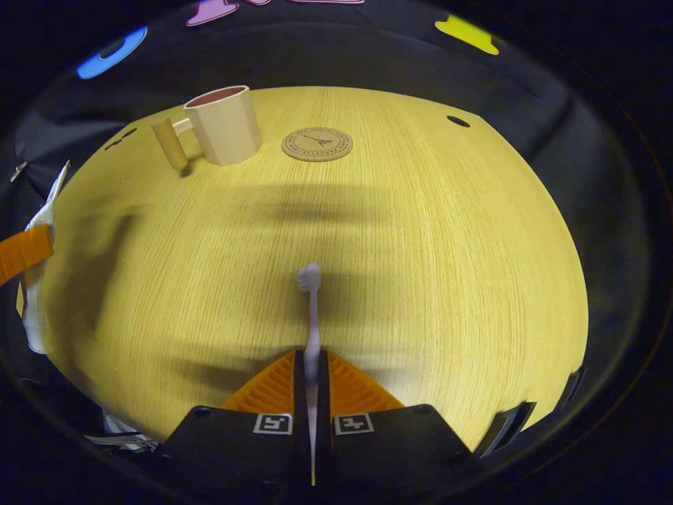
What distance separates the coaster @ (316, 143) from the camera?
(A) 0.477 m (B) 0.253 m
B
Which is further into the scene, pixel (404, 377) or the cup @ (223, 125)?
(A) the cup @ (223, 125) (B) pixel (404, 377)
A
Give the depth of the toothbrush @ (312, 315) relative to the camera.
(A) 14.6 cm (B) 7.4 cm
A
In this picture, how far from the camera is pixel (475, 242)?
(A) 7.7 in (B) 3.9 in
A
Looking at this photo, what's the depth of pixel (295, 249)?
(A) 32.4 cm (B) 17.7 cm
B
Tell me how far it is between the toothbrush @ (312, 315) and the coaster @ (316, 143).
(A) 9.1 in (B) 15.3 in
A
